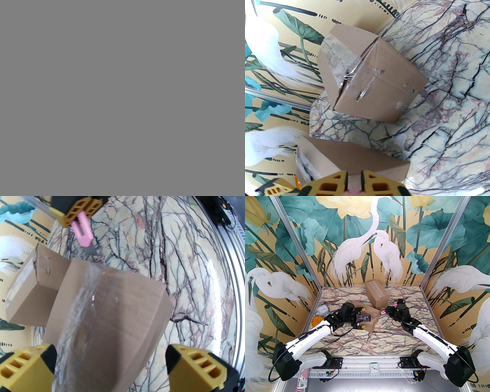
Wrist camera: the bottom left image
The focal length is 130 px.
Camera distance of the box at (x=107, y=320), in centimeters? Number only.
12.0
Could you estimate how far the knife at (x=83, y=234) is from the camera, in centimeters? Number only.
15.9
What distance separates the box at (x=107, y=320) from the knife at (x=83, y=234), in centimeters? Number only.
11.7
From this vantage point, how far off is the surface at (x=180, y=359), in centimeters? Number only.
6.7
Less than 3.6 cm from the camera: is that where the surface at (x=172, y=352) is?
No.
